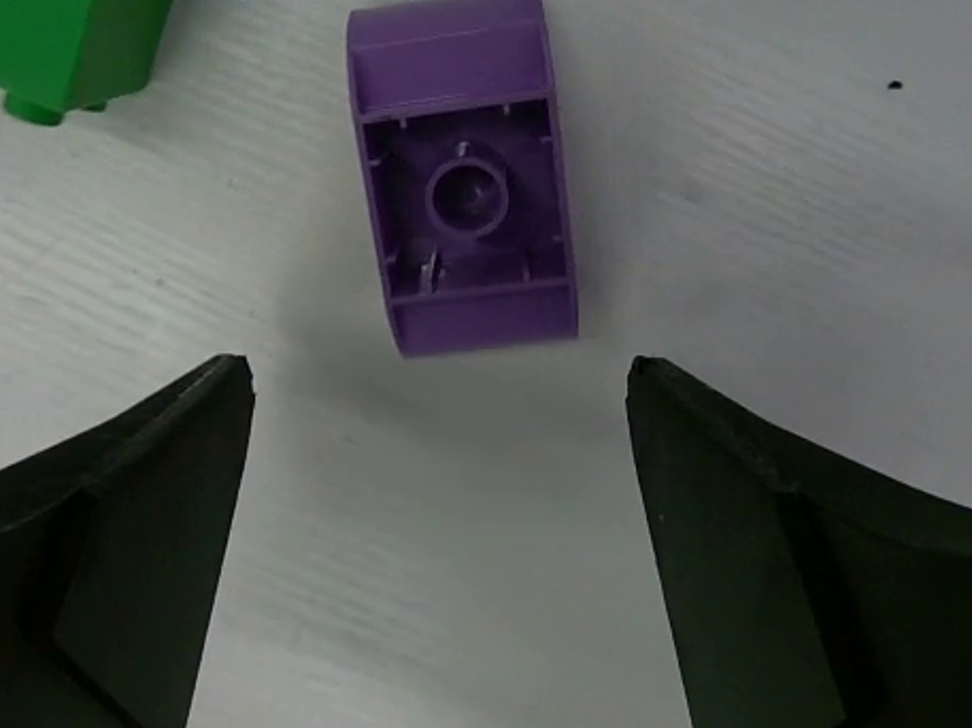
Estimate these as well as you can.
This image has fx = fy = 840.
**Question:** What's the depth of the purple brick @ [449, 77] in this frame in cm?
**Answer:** 12.8 cm

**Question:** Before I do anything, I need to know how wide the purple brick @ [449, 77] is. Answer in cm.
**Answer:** 3.0 cm

